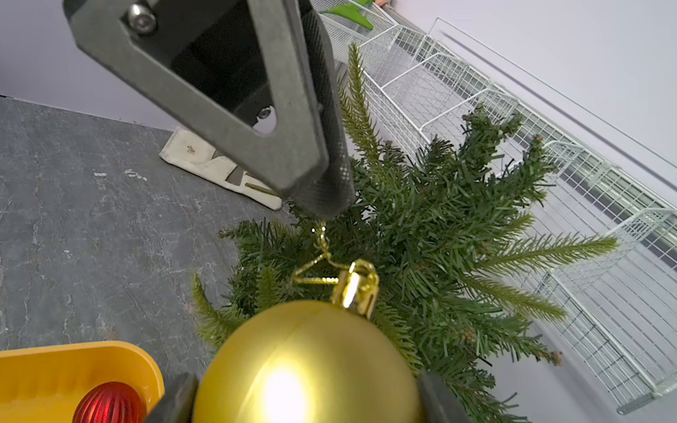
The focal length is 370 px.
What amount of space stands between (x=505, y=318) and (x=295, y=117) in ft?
0.703

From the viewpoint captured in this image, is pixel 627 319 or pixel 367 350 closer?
pixel 367 350

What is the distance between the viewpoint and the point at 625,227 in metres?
0.451

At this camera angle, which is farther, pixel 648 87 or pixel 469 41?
pixel 469 41

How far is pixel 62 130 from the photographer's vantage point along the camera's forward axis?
1.907 ft

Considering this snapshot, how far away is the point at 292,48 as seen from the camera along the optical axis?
0.300 feet

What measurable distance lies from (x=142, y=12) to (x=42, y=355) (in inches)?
13.82

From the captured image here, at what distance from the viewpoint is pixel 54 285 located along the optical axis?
40.8cm

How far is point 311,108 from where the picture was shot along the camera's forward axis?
0.096 m

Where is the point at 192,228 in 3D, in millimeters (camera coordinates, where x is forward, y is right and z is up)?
(588, -245, -25)

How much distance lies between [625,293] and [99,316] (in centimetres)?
60.8

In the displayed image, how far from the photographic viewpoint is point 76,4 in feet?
0.283

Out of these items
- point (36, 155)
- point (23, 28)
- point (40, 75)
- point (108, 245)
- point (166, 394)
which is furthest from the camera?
point (40, 75)

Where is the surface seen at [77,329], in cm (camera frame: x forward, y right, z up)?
(39.3, -29.6, -12.5)

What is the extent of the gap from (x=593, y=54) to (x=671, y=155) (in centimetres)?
14.5

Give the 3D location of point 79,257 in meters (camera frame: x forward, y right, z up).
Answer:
(0.449, -0.340, -0.056)

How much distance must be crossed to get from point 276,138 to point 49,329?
0.434 meters

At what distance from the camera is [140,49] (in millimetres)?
91

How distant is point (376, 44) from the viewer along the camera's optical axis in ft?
2.346

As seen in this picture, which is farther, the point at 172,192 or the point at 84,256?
the point at 172,192

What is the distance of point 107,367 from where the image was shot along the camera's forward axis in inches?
13.74

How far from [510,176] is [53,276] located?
49.5 cm

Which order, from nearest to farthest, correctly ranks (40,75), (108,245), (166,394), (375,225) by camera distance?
1. (166,394)
2. (375,225)
3. (108,245)
4. (40,75)
